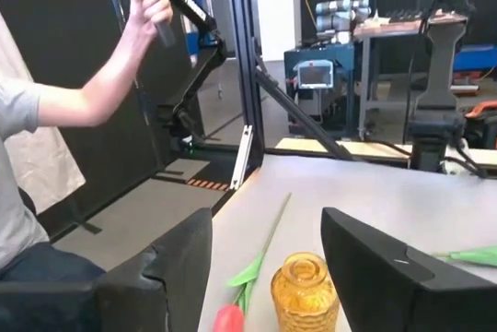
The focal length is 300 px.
Relative to where the hand is now, is the yellow vase left or right?
=> right
Tell me whether the jaws would still fall short of the yellow vase once pushed 30 cm along their axis.
=> nope
I'd like to know the vertical offset, gripper frame, from my fingers' line to the yellow vase. Use centimeters.
=> down 15.9
